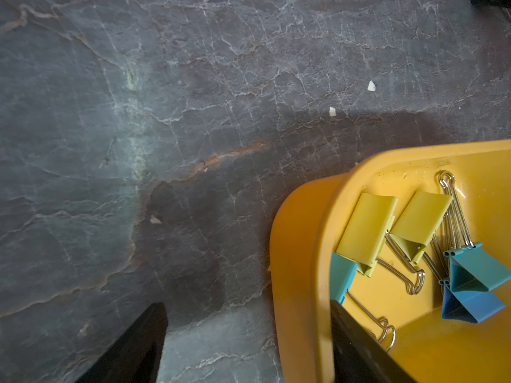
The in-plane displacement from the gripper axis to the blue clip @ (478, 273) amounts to 7.5 inches to the right and 1.8 inches down.
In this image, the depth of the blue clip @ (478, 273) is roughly 6.8 inches.
